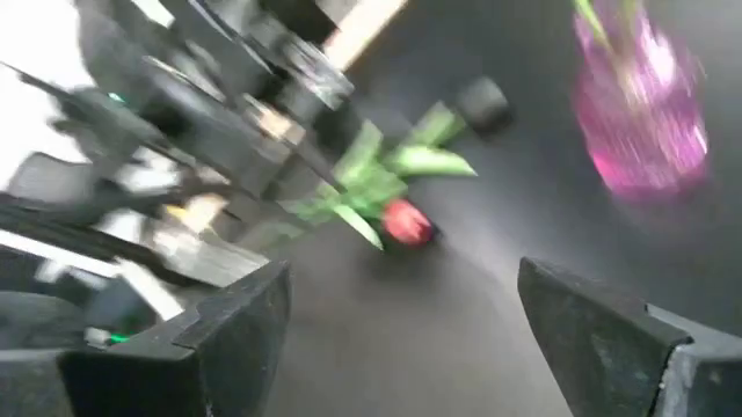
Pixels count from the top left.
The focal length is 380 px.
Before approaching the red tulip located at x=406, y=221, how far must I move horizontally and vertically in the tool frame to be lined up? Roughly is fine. Right by 1 inch and down by 3 inches.
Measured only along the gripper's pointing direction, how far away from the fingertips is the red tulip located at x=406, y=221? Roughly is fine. 9 inches.
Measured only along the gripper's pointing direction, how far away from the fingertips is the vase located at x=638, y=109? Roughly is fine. 5 inches.
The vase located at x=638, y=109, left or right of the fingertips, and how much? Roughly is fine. Right by 5 inches.
